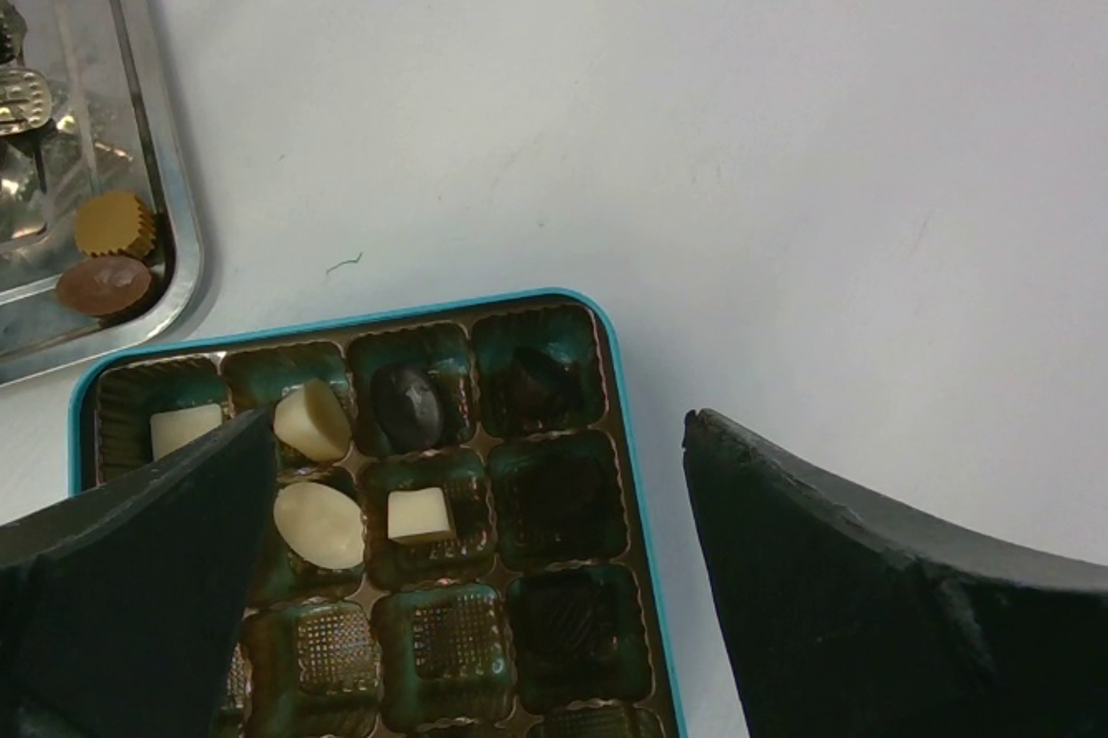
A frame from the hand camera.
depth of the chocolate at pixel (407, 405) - 10.2 inches
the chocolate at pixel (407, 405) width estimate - 1.0 inches
